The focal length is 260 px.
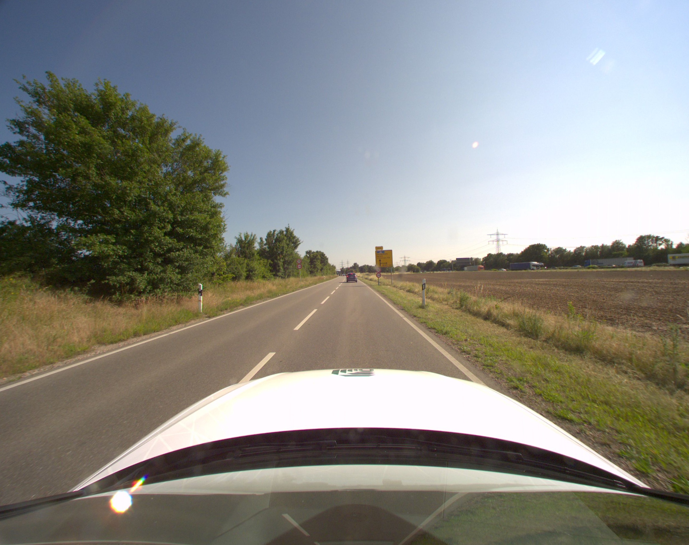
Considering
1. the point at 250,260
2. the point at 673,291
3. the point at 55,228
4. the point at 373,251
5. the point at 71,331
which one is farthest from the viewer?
the point at 373,251

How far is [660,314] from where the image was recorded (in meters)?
9.02

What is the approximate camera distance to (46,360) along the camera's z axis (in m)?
4.97

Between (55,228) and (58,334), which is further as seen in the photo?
(55,228)

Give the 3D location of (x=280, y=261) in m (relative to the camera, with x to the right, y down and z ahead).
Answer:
(-8.56, -1.21, 31.92)

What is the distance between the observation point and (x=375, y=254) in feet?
101

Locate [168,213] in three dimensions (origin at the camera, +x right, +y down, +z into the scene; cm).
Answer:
(-722, -227, 1028)

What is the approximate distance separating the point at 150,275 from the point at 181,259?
1.63 metres

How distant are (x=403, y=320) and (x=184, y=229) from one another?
10.2 metres

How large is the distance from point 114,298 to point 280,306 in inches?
252

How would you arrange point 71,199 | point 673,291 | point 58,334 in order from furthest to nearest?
1. point 673,291
2. point 71,199
3. point 58,334

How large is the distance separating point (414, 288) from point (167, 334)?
15.6 meters

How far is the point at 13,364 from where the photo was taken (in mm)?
4670

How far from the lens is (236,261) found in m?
21.2

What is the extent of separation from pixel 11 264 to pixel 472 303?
15.5m

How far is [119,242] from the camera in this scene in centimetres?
1004

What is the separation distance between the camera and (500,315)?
25.4 feet

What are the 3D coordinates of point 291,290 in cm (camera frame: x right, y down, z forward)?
(-521, 178, 2314)

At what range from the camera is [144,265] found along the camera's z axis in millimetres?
10142

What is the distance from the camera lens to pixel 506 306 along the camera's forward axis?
8.21m

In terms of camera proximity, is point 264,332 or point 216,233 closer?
point 264,332

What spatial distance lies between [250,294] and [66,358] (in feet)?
33.3

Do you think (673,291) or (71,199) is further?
(673,291)
